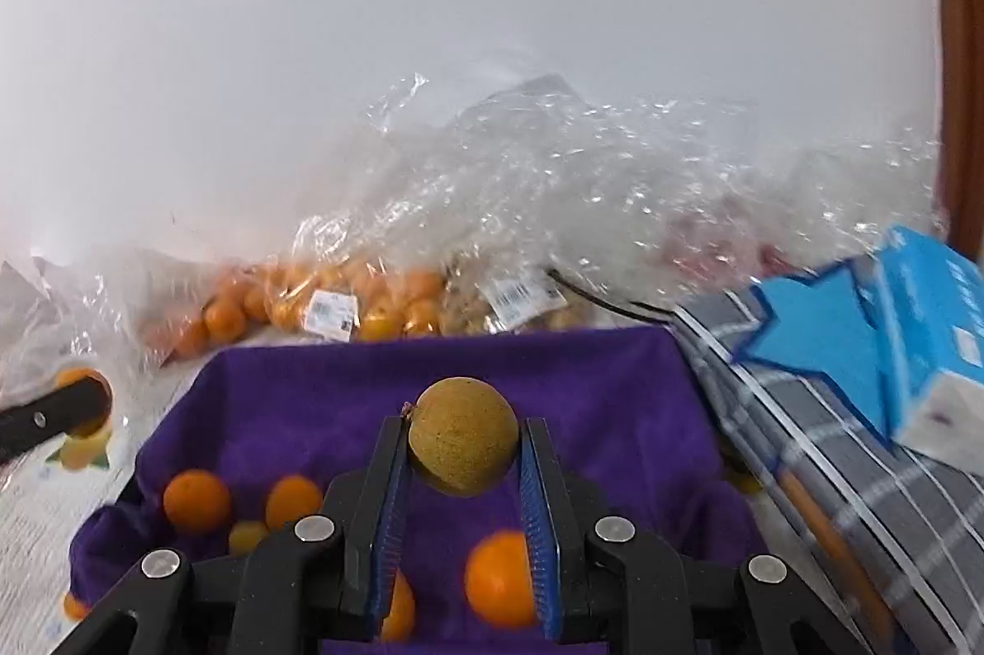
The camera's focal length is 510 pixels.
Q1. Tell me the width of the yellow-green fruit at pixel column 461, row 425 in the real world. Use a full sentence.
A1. The true width of the yellow-green fruit at pixel column 461, row 425 is 2.4 centimeters.

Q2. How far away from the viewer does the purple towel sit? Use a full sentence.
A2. Relative to the camera, the purple towel sits at a depth of 33.4 centimeters.

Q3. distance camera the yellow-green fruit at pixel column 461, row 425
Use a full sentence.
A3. The yellow-green fruit at pixel column 461, row 425 lies at roughly 10.7 centimeters from the camera.

